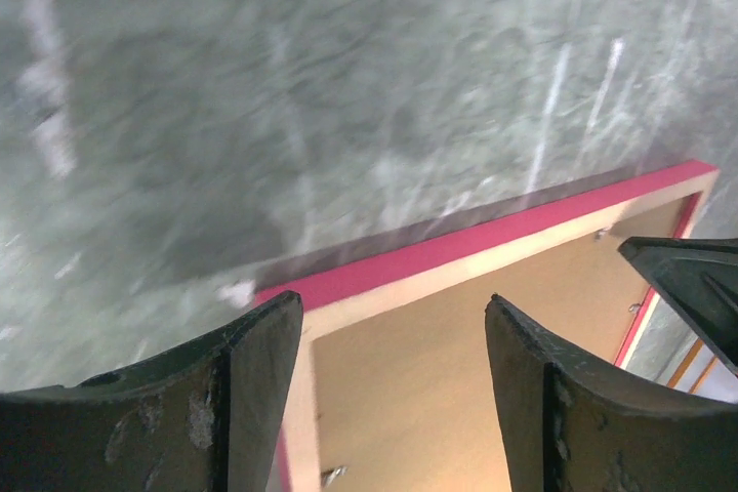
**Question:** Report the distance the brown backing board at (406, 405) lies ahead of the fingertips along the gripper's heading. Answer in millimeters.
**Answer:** 6 millimetres.

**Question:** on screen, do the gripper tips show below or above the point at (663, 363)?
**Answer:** Above.

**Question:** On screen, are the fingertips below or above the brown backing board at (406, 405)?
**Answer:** Above.

